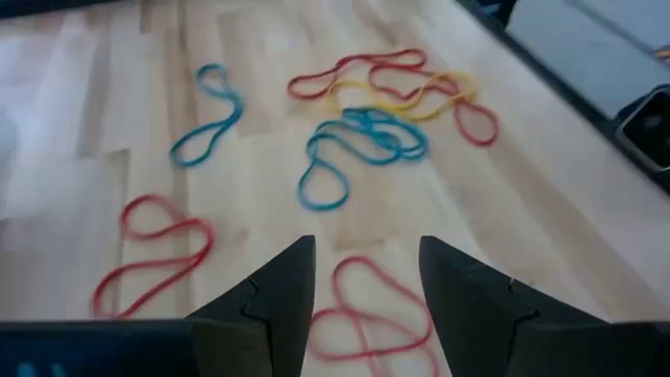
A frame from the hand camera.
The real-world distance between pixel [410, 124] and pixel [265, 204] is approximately 13.3 cm.
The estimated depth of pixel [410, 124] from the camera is 27.8 cm.
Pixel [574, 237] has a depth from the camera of 21.3 cm.
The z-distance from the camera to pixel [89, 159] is 27.0 cm.
